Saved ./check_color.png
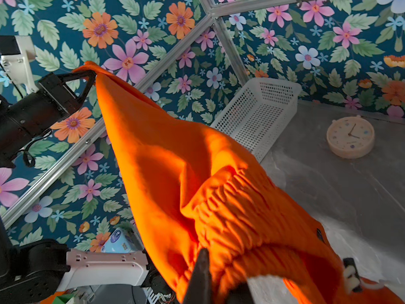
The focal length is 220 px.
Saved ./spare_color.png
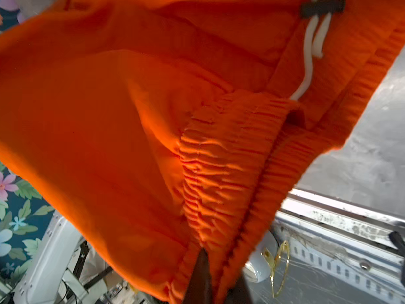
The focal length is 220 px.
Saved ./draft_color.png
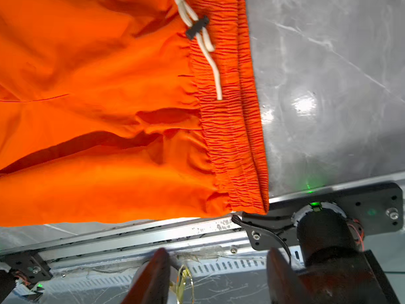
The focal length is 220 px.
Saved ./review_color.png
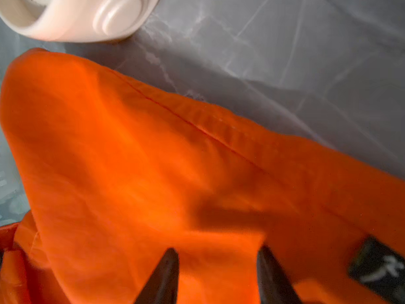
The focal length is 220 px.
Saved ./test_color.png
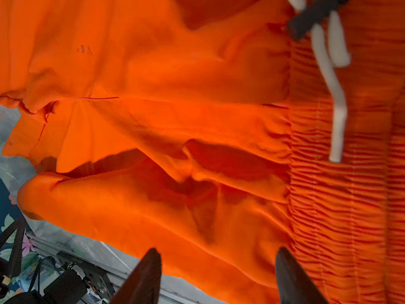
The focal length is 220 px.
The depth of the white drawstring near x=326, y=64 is 9.0 centimetres.
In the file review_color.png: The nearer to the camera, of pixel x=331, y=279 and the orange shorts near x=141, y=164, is pixel x=331, y=279.
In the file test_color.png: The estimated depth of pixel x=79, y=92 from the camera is 21.8 centimetres.
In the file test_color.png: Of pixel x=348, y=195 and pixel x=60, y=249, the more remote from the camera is pixel x=60, y=249.
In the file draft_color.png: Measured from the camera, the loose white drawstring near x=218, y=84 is 22.0 centimetres away.
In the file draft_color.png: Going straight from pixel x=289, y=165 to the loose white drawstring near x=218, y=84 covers 13.4 centimetres.
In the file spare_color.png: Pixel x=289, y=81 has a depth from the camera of 15.4 centimetres.
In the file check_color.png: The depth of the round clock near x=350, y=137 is 63.1 centimetres.
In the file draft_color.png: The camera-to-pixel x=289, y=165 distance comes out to 27.3 centimetres.
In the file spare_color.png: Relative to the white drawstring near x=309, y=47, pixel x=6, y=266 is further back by 55.8 centimetres.
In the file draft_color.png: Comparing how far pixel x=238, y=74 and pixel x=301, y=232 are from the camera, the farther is pixel x=301, y=232.
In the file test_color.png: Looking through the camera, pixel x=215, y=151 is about 15.6 centimetres away.
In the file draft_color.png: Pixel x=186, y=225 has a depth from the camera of 35.5 centimetres.
